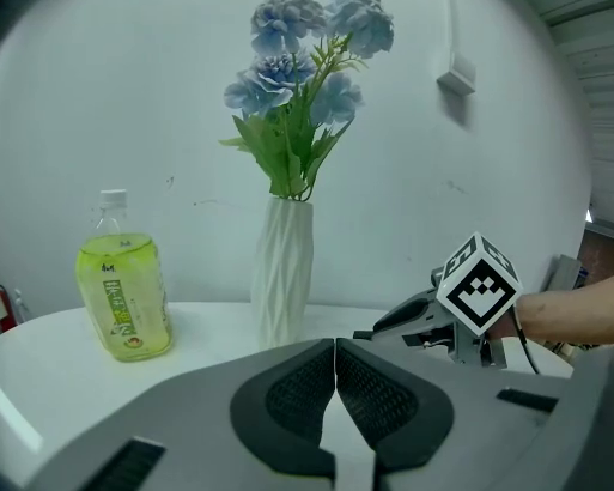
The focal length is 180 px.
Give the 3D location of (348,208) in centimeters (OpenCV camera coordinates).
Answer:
(7.8, -7.0, 33.2)

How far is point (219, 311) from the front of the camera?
0.31 meters

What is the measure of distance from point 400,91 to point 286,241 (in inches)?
14.70

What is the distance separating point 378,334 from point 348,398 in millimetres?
163

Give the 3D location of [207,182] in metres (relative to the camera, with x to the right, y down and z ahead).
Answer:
(-0.181, -0.113, 0.306)

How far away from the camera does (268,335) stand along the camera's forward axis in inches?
8.46

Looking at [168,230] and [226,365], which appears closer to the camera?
[226,365]

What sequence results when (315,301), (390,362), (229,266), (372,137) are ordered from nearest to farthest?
(390,362)
(372,137)
(229,266)
(315,301)

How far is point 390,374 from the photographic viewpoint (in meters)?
0.06

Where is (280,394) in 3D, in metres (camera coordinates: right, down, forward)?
(-0.013, 0.061, 0.062)

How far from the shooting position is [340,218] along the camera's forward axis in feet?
1.10

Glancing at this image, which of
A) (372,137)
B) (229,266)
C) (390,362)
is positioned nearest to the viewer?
(390,362)

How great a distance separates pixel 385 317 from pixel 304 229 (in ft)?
0.63

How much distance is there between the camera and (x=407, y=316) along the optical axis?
0.793 feet

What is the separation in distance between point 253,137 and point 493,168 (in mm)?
582

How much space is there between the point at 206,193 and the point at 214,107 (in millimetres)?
157

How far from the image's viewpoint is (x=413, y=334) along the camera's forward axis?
6.99 inches

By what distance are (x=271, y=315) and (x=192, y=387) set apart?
15.0 centimetres

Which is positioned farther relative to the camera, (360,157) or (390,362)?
(360,157)

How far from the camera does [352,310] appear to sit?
0.37 meters

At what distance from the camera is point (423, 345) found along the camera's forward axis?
176mm

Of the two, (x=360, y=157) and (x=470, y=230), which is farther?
(x=470, y=230)

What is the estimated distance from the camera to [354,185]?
12.60 inches
